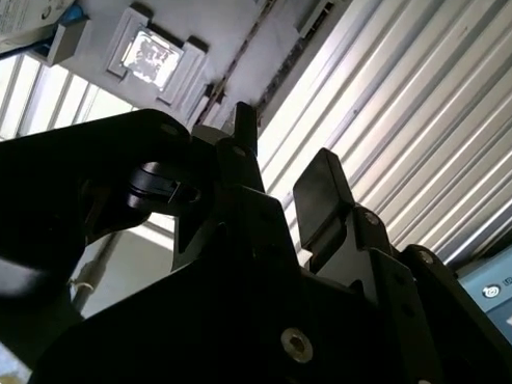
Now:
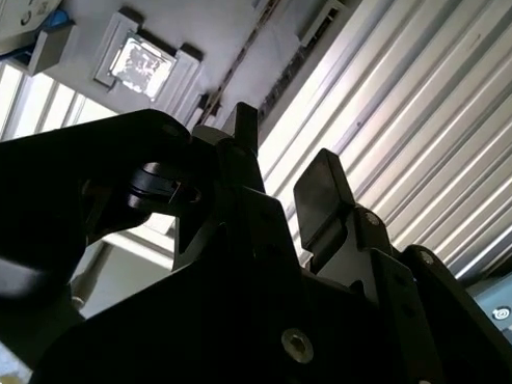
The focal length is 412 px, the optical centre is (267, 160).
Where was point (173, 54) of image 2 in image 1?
[181, 46]
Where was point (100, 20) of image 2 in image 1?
[112, 15]
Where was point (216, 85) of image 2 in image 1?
[220, 75]
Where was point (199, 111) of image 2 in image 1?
[205, 99]
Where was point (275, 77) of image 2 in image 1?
[276, 67]
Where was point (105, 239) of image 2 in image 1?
hidden
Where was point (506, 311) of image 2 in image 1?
[496, 289]
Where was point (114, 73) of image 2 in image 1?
[126, 64]
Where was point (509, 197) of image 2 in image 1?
[499, 180]
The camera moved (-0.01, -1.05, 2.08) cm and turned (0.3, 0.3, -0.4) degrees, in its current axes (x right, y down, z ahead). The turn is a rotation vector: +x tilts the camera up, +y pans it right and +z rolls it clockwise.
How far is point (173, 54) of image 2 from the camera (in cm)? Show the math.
In image 1: (181, 46)
Lens distortion: small
With the camera's turn undone = (181, 46) rotated by (-0.3, -0.3, 0.4) degrees = (180, 48)
Shift in x = 180 − 173 = 7 px, too small to triangulate
Depth ≈ 29.3 cm
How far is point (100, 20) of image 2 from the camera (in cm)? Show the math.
In image 1: (112, 15)
Lens distortion: small
With the camera's turn undone = (112, 15) rotated by (-0.3, -0.3, 0.4) degrees = (111, 16)
Shift in x = 111 − 100 = 11 px
Pixels from centre = 111 − 267 = -156 px
Depth = (focal length × move right − pixels from centre × move ahead) / shift = (412 × (-0.01) − (-156) × 2.08) / 11 = (-4.12 − (-324.48)) / 11 = 320.36 / 11 = 29.1 cm
